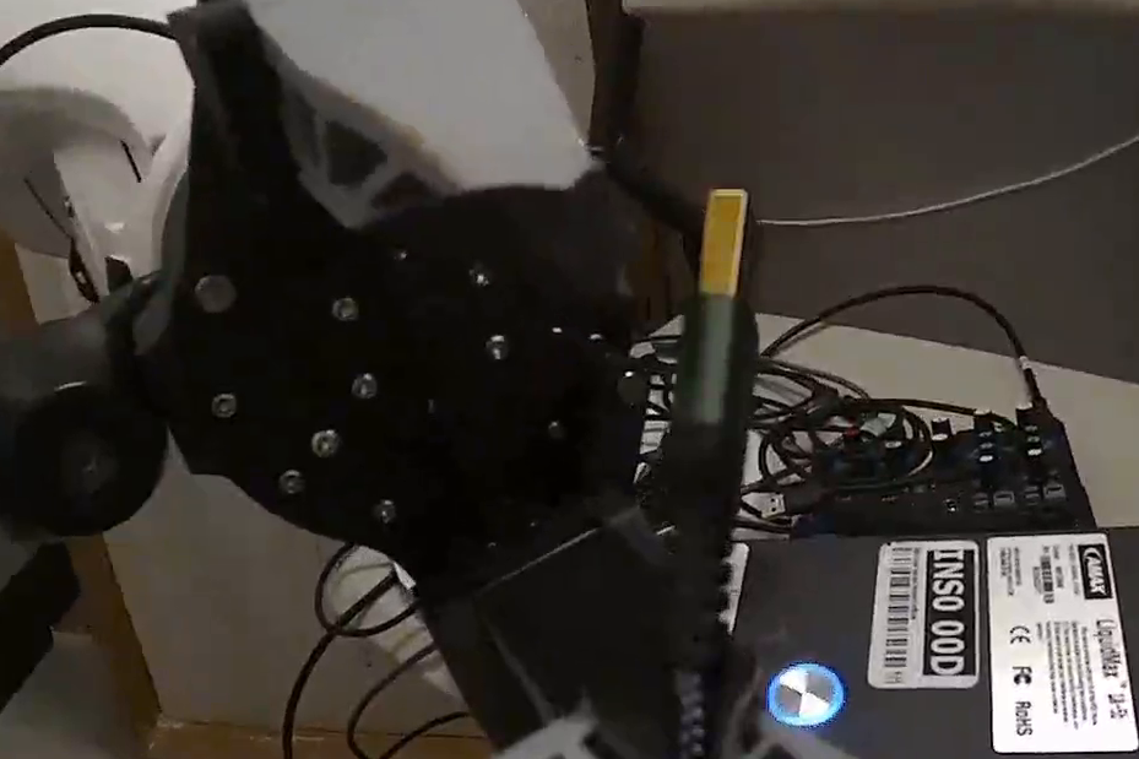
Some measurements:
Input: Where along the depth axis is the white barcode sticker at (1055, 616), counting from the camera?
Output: 281 millimeters
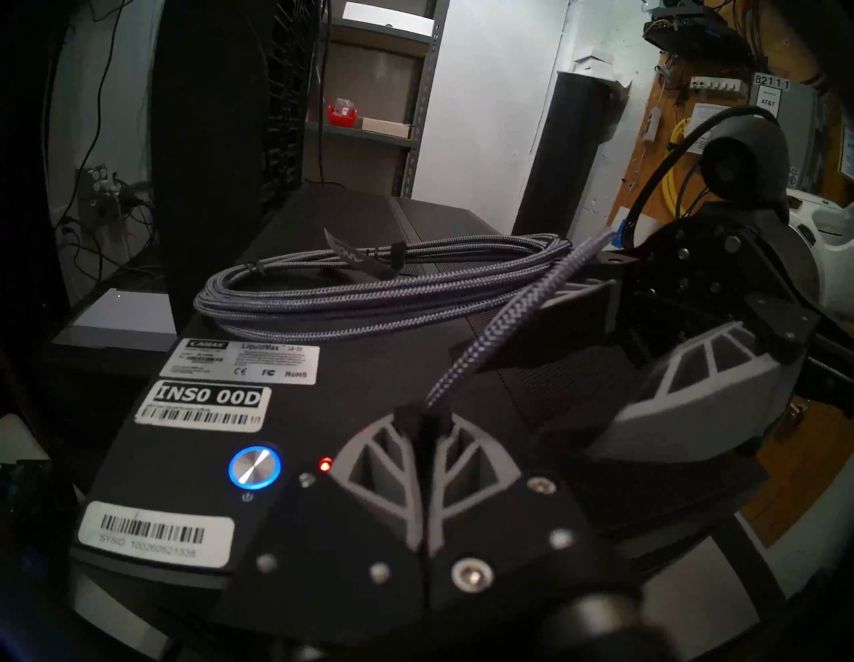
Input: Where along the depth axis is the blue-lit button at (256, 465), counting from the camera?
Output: 108 millimeters
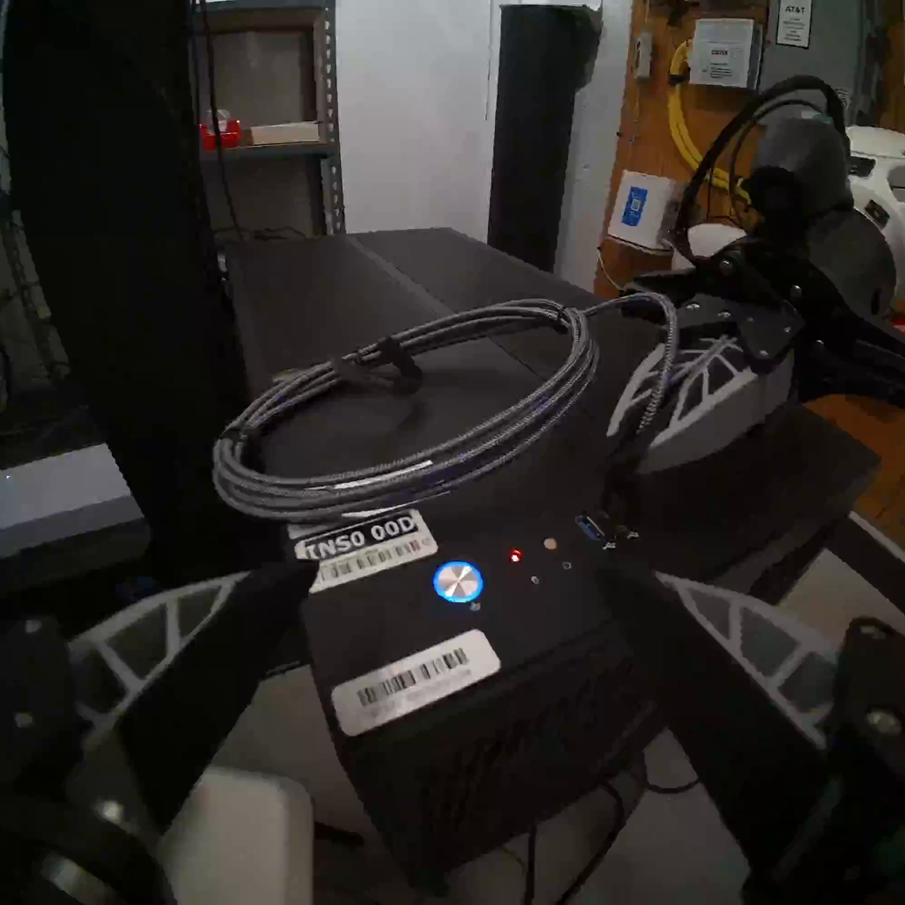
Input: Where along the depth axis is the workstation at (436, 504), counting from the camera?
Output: 191 millimeters
